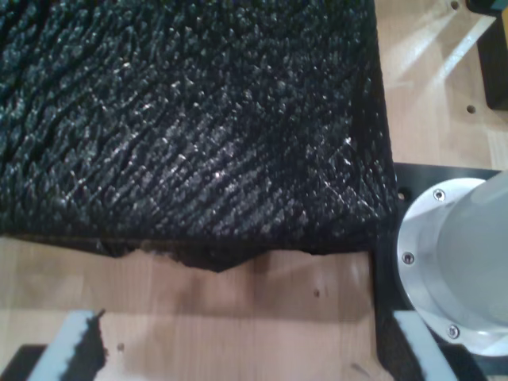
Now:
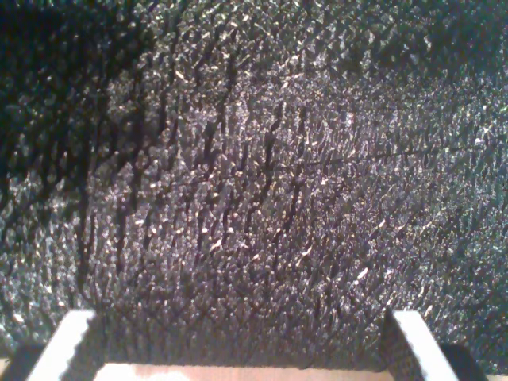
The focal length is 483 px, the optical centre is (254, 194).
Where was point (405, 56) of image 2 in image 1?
out of view
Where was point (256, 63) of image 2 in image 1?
out of view
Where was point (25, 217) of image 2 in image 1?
out of view
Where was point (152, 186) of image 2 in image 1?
out of view
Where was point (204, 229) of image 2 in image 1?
out of view
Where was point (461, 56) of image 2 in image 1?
out of view
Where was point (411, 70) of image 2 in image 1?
out of view
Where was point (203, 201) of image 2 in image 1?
out of view
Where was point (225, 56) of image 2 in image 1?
out of view
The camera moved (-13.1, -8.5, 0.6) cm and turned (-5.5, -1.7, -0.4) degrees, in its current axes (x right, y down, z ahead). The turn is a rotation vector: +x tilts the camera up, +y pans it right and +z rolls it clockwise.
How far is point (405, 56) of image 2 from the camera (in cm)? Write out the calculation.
Same point in image 1: out of view, so can't triangulate
Depth by eye ≈ 27.3 cm
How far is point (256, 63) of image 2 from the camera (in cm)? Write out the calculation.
Same point in image 1: out of view, so can't triangulate
Depth by eye ≈ 26.3 cm
